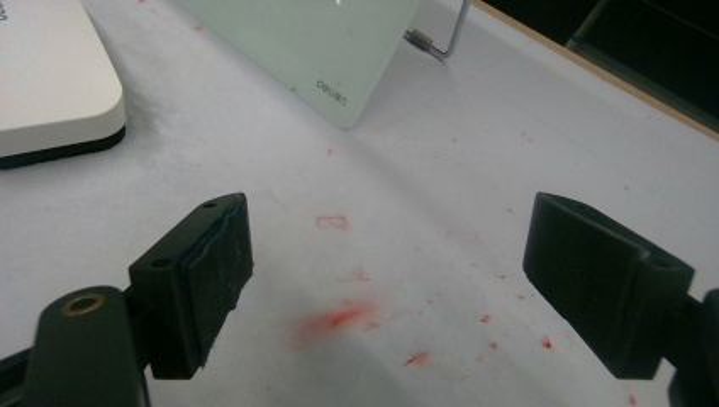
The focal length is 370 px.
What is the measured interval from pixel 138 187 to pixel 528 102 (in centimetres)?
27.1

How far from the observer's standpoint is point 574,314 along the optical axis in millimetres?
81

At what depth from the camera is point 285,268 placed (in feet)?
0.467

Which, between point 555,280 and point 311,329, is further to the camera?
point 311,329

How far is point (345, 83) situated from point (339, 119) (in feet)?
0.063

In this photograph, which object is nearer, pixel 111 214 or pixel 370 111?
pixel 111 214

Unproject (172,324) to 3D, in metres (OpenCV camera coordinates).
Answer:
(-0.034, 0.022, 0.066)

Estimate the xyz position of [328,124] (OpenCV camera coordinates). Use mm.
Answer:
(-17, -44, 205)

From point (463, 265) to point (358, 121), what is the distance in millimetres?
102

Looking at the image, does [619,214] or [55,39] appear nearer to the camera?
[55,39]

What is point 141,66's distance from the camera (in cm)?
19.7

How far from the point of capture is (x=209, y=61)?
215mm

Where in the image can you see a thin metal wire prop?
[458,31]

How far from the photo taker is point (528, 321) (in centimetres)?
15.6

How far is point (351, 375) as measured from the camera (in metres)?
0.123

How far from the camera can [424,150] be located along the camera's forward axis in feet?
0.700

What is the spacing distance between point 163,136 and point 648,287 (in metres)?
0.182

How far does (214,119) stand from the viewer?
18.5 centimetres
